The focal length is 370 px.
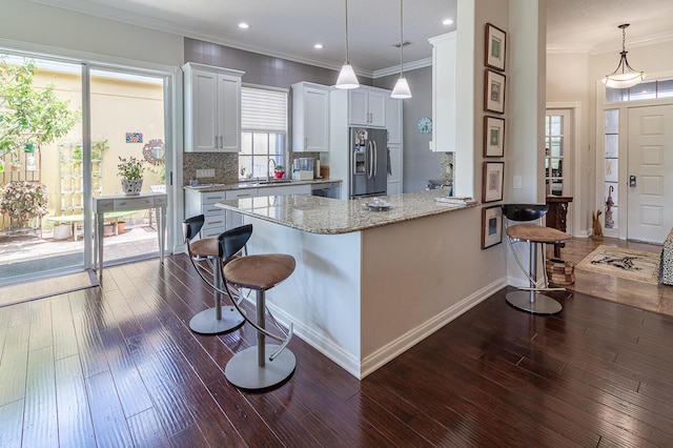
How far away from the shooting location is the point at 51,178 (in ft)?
13.8

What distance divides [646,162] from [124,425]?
23.7 feet

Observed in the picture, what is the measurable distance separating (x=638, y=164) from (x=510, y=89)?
3.74 m

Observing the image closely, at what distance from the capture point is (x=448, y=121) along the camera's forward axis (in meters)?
3.63

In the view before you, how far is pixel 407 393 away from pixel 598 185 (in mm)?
5891

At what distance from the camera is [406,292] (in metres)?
2.55

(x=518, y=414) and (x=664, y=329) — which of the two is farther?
(x=664, y=329)

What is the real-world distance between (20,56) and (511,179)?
521 cm

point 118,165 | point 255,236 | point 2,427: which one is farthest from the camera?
point 118,165

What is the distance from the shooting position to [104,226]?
15.1 feet

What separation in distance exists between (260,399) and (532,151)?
315 cm

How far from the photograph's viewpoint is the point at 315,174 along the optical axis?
6.53 m

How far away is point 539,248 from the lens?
13.1 feet

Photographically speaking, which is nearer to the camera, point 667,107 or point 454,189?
point 454,189

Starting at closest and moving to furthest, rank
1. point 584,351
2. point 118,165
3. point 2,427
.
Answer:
point 2,427 < point 584,351 < point 118,165

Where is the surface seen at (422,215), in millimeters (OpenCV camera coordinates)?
(583, -61, 2531)

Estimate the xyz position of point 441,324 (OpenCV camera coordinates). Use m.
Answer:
(0.81, 0.77, 2.87)

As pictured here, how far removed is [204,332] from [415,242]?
170cm

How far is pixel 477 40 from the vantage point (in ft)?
10.3

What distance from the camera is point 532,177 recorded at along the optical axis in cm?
352

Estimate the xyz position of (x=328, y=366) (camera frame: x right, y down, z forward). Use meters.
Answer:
(-0.05, 0.90, 2.34)

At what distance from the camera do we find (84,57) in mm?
4191

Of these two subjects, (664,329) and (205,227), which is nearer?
(664,329)
